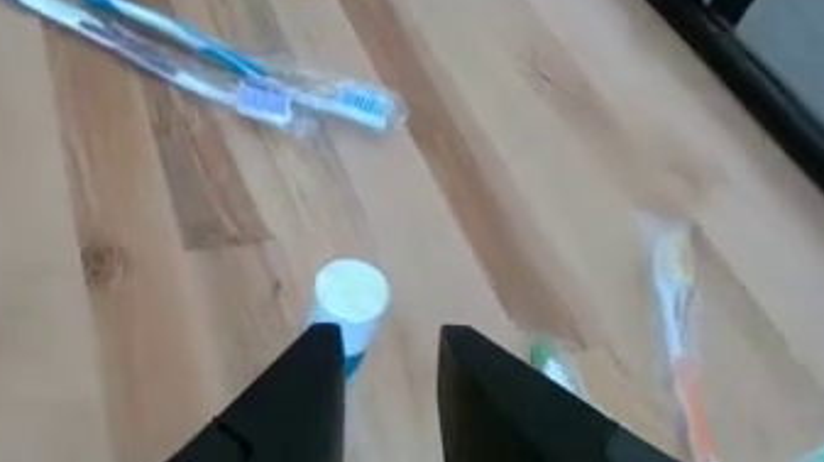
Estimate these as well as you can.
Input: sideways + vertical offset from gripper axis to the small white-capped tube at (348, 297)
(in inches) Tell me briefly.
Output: Move 0.1 inches to the left and 1.8 inches down.
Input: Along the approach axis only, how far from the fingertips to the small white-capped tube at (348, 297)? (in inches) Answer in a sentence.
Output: Counting only the direction the gripper points, the small white-capped tube at (348, 297) is ahead of the jaw tips by 4.5 inches.
